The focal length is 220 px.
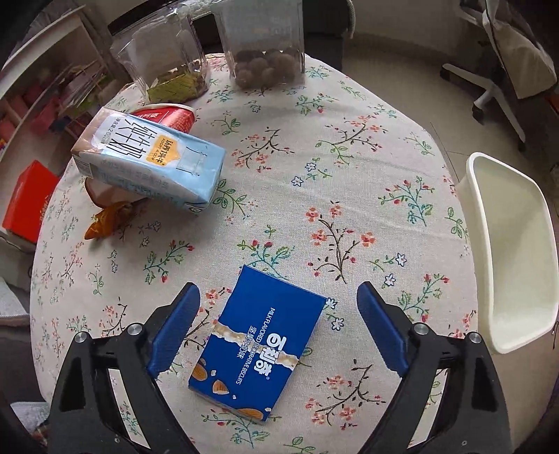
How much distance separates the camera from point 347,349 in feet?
0.397

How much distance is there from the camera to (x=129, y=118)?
118mm

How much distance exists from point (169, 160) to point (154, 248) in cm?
8.0

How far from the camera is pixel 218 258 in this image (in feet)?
0.503

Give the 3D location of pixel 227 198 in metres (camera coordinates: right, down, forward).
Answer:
(-0.043, -0.024, 0.171)

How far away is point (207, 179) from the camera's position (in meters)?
0.138

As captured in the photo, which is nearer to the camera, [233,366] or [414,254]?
[233,366]

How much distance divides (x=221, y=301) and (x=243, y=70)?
0.827 feet

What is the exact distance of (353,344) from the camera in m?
0.122

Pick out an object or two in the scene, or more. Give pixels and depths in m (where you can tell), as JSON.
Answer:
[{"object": "bin", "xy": [507, 251]}, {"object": "biscuit box", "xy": [259, 346], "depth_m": 0.111}]

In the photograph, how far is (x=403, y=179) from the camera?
16.0 centimetres

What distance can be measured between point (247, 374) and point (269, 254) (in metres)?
0.083

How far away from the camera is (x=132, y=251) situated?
165 millimetres

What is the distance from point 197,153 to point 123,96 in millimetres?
342

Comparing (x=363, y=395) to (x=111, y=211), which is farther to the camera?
(x=111, y=211)

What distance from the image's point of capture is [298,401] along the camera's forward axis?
0.361ft

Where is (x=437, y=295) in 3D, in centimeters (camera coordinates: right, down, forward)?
(11.8, 5.0, 12.3)

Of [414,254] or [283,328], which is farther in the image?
[414,254]
